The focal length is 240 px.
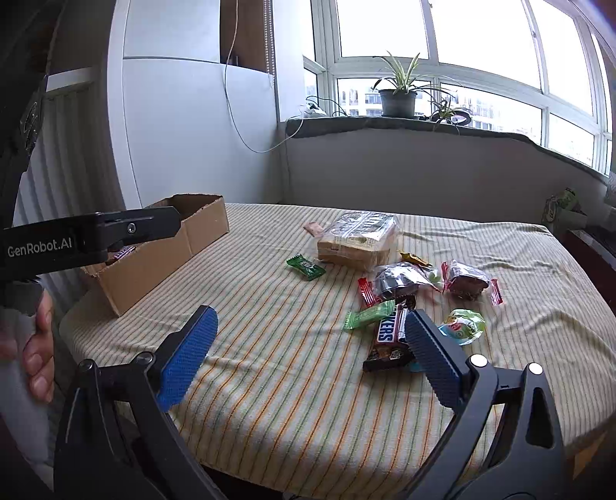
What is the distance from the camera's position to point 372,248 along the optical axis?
0.855 ft

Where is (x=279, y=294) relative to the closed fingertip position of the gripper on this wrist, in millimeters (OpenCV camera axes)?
(-33, 18, 119)

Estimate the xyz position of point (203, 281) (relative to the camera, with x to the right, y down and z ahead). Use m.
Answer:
(-0.133, 0.048, 0.274)

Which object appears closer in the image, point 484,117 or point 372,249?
point 372,249

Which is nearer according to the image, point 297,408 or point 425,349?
point 425,349

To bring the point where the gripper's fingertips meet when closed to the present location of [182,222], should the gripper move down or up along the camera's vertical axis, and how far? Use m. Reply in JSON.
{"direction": "up", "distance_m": 0.065}

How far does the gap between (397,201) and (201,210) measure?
0.680 meters

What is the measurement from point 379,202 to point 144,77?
2.653ft

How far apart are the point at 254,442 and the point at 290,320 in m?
0.120

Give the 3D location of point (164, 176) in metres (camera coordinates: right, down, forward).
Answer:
(-0.311, -0.143, 0.428)

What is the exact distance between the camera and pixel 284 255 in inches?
12.77

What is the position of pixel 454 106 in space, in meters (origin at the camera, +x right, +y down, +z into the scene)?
(0.943, -0.887, 1.132)

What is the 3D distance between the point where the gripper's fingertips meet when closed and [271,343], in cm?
8.5

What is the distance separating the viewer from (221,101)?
1.760ft

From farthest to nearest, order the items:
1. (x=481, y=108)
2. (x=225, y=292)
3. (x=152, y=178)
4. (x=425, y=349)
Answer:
(x=481, y=108)
(x=152, y=178)
(x=225, y=292)
(x=425, y=349)

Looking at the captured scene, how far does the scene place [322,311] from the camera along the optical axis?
8.79 inches

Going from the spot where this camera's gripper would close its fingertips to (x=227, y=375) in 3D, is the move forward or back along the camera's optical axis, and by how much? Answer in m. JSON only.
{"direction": "forward", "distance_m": 0.029}

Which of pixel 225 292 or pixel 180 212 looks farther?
pixel 180 212

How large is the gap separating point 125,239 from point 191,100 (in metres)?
0.520

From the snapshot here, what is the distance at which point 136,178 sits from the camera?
0.360m

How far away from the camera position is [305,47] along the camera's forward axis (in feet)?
3.567

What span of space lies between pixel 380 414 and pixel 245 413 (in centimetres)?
9.3

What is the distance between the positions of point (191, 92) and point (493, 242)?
0.699 metres

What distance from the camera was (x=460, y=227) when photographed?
0.359 metres

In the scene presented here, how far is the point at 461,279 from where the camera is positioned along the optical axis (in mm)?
200

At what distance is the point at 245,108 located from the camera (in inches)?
25.14

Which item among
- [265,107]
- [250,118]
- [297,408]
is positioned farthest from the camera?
[265,107]
